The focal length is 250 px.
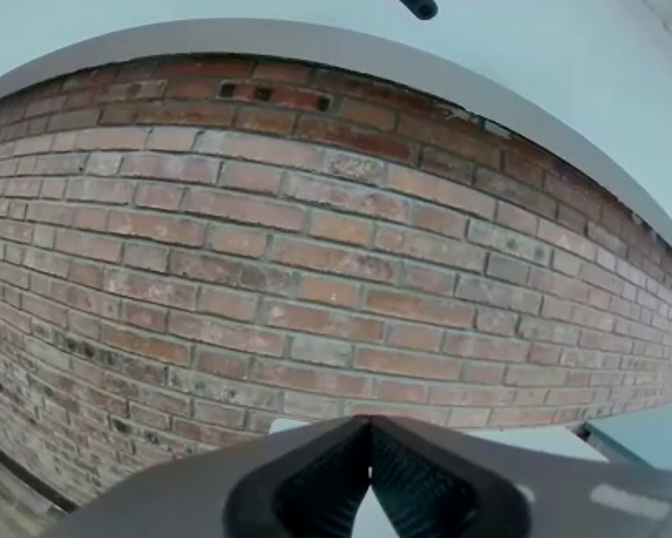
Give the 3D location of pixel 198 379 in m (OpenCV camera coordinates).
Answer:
(-0.280, 0.211, 0.447)

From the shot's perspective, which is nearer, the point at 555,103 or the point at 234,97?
the point at 555,103

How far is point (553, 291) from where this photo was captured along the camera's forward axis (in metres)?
0.453

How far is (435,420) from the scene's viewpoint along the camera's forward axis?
45.8cm

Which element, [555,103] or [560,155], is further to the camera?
[560,155]

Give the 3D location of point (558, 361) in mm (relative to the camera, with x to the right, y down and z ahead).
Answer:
(557, 224, 458)

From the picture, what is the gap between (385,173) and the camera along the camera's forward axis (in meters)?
0.440

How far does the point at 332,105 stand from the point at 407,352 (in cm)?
49.1

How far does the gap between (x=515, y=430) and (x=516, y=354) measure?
0.730 ft

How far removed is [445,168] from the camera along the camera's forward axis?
44.1cm

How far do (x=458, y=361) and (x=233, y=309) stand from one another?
0.455 metres

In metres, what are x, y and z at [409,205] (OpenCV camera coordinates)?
(0.131, -0.119, 0.443)

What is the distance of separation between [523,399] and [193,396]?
2.479 feet

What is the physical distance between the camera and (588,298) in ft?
1.499

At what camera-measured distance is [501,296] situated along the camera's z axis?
450 millimetres

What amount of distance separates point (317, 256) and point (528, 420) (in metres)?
0.666

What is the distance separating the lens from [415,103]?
0.436 metres

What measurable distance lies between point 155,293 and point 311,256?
31.1 cm

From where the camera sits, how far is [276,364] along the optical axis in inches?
17.72

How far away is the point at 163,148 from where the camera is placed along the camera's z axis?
0.430 meters
